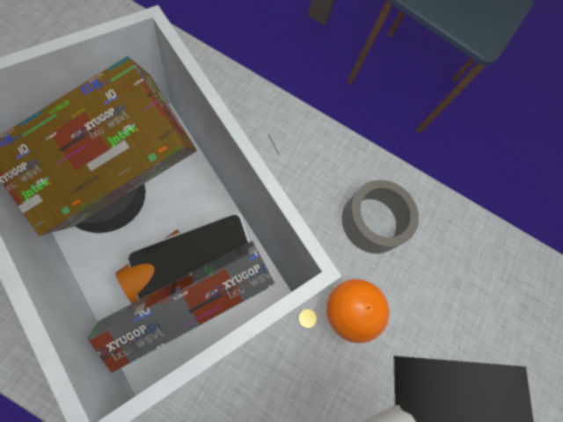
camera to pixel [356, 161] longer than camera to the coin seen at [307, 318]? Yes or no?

yes

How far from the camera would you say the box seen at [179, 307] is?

about 37.6 centimeters

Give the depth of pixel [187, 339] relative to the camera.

about 47.9 centimeters

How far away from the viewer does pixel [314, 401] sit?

about 48.1 centimeters

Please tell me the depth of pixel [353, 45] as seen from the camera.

about 175.1 centimeters

